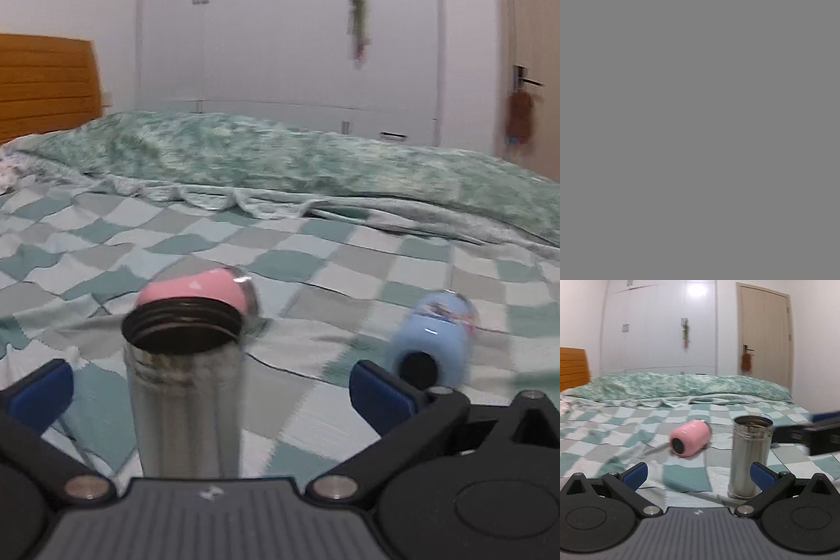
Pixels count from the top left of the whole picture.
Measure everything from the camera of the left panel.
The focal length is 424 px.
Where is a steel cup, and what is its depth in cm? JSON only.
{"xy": [184, 388], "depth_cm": 19.0}
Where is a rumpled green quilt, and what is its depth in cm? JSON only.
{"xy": [326, 171], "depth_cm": 94.2}
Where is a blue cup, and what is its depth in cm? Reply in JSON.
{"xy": [434, 342], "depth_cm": 33.6}
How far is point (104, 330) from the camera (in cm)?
44.9
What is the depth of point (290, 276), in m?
0.61
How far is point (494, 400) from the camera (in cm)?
33.3
